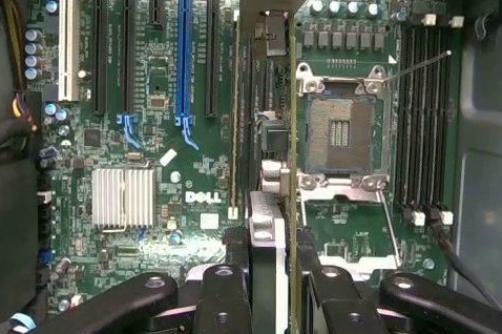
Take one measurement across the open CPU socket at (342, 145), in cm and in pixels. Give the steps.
Real size ≈ 8.6 cm
Edge pixels: (342, 78), (342, 195)
Size in pixels = 195 - 78 = 117 px
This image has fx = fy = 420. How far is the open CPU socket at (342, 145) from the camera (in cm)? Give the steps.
Distance = focal length * real size / size in pixels = 420 * 8.6 / 117 = 30.9 cm
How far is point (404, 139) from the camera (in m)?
0.309
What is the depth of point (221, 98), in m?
0.304
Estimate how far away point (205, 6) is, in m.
0.301
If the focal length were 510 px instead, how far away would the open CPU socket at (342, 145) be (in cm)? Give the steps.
Distance = focal length * real size / size in pixels = 510 * 8.6 / 117 = 37.5 cm
